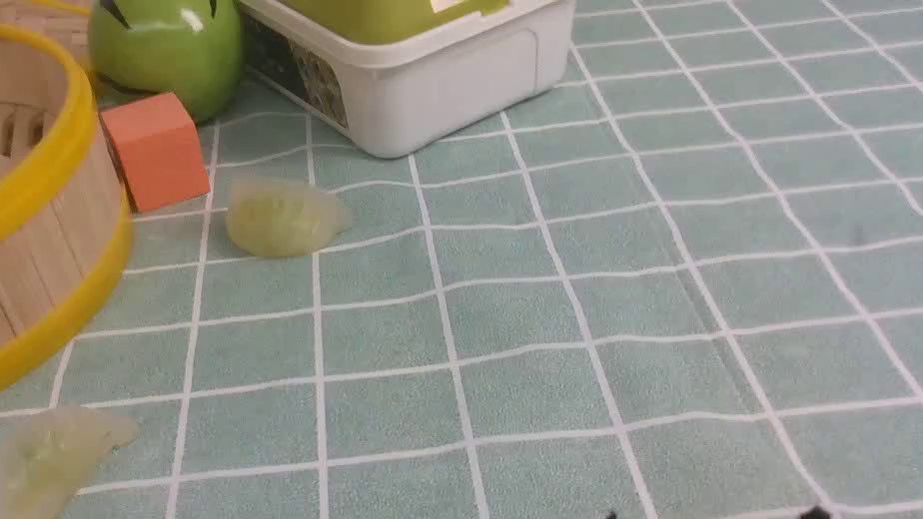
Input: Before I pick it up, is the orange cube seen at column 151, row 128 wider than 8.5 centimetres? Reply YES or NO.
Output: NO
